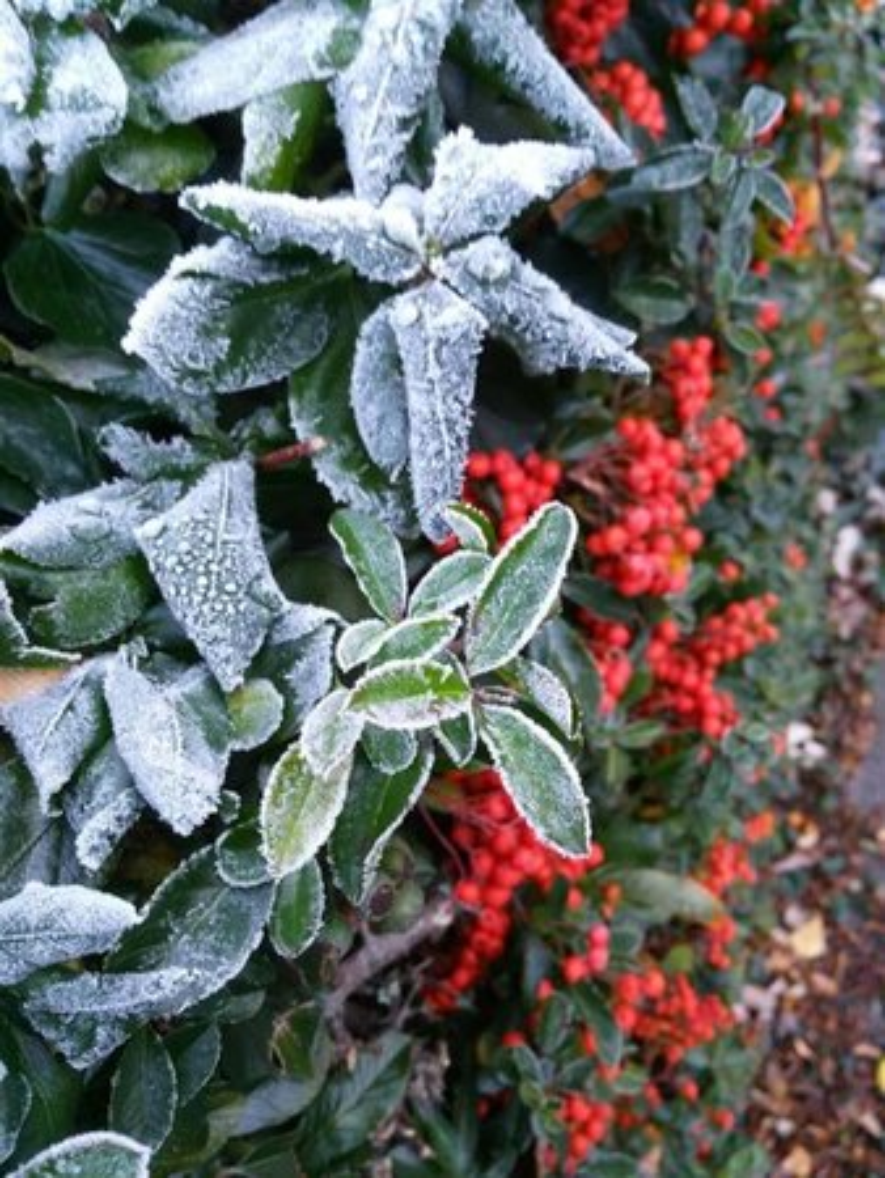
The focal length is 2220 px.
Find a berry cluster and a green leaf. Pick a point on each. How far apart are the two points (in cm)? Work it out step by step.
Berry cluster: at (501, 883), depth ≈ 52.5 cm
Green leaf: at (519, 587), depth ≈ 37.8 cm
Gap across the image ≈ 7.0 cm
Depth gap = 52.5 - 37.8 = 14.7 cm
Distance = √(gap across the image² + depth gap²) = √(7.0² + 14.7²) = 16.3 cm
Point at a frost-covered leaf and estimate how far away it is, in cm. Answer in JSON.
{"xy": [438, 393], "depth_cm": 39.4}
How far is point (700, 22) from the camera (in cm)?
59.3
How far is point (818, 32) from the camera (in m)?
0.62
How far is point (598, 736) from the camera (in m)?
0.56
